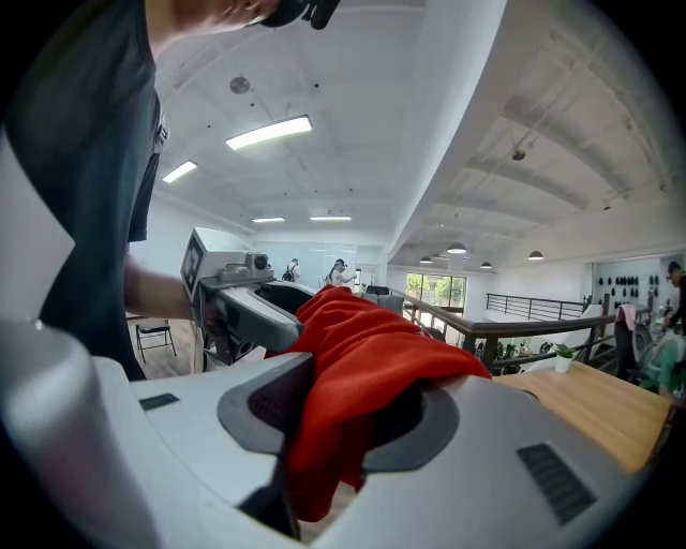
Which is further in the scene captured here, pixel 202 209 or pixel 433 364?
pixel 202 209

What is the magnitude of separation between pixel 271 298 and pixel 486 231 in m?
7.143

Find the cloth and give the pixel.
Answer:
(358, 380)

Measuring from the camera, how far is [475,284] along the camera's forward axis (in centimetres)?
531.6

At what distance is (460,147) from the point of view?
80.7cm

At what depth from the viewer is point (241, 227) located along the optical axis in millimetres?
5734

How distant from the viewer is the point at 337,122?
223.5cm

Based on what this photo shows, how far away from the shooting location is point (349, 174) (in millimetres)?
3714

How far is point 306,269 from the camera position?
5615 millimetres

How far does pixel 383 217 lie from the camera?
5.389 metres

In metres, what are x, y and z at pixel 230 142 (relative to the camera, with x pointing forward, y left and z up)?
(1.617, 1.540, 1.831)

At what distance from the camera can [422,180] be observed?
159.7cm

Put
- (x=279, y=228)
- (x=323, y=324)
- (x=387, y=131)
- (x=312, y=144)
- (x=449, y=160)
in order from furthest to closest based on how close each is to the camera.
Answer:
(x=279, y=228) > (x=312, y=144) > (x=387, y=131) > (x=449, y=160) > (x=323, y=324)

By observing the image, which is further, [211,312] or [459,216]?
[459,216]

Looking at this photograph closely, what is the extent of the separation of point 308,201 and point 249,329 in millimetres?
5718

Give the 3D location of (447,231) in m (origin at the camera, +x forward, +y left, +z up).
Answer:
(5.198, -3.835, 1.554)

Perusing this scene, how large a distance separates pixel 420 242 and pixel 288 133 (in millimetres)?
5588

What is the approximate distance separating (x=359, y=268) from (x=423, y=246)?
2.660 metres
